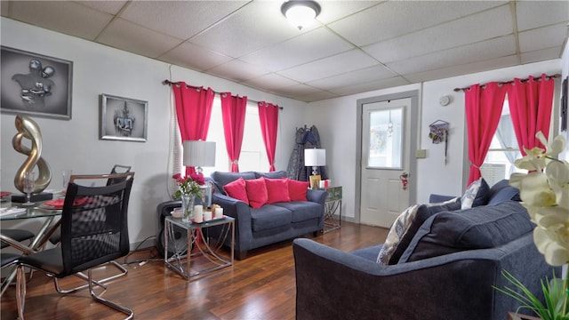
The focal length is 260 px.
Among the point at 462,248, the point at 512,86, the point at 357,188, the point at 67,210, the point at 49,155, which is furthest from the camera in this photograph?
the point at 357,188

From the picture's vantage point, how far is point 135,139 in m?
3.18

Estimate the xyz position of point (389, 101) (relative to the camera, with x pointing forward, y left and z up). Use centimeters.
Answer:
(442, -177, 98)

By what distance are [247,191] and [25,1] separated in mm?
2705

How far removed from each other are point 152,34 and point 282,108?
2701 millimetres

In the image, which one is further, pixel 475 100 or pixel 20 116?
pixel 475 100

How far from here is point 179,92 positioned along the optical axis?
138 inches

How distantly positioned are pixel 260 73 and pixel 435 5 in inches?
89.6

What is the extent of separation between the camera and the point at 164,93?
11.3 feet

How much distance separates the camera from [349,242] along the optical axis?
3664 mm

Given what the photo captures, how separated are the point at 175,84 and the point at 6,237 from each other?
7.60 ft

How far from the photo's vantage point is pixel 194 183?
8.98 feet

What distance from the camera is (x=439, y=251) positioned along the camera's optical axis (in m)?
1.09

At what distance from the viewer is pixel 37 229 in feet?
8.52

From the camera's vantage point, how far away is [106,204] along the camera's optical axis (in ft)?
5.90

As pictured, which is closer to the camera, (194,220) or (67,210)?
(67,210)

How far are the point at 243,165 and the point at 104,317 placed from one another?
9.47ft

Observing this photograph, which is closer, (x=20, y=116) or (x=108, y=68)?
(x=20, y=116)

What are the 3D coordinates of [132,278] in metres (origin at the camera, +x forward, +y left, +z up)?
(2.46, 1.42, -1.11)

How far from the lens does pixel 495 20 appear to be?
2.29 meters

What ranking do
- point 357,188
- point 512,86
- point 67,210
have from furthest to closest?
point 357,188
point 512,86
point 67,210

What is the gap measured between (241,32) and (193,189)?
1.64 m

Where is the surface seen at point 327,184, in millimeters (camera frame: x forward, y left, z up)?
(4422, -724, -411)
